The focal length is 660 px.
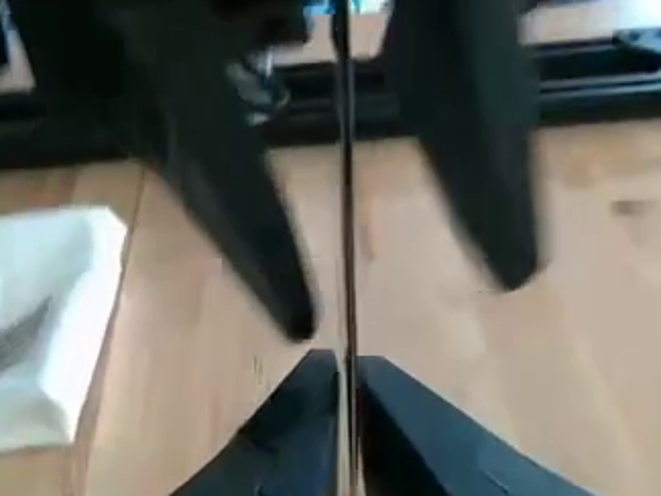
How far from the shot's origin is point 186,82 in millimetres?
95

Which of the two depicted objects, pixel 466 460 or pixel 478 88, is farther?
pixel 478 88

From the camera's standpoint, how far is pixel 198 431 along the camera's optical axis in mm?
270

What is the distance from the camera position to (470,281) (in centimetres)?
33.1

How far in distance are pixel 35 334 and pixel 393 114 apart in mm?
250

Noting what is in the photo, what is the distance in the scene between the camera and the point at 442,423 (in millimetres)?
78

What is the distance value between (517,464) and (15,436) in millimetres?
254

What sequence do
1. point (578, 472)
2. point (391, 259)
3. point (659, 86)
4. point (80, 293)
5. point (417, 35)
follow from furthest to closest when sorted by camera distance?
point (659, 86), point (391, 259), point (80, 293), point (578, 472), point (417, 35)

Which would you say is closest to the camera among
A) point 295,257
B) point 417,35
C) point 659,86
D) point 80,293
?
point 295,257

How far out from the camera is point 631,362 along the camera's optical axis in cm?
29.3

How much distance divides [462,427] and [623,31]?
472 millimetres

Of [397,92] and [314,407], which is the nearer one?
[314,407]

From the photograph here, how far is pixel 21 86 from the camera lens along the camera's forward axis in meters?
0.456

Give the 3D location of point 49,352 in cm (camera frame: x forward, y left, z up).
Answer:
(27.0, 11.9, -4.4)

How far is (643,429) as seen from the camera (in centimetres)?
26.9

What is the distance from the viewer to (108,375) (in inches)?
11.52

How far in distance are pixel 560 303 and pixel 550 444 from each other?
0.257 feet

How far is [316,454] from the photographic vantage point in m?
0.069

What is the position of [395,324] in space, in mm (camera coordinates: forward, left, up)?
(312, -30, -36)

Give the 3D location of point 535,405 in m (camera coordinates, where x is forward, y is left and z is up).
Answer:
(0.278, -0.085, -0.066)

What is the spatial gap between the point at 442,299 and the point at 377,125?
0.467ft

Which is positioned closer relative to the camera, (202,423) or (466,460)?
(466,460)

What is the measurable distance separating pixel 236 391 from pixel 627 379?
0.550 ft
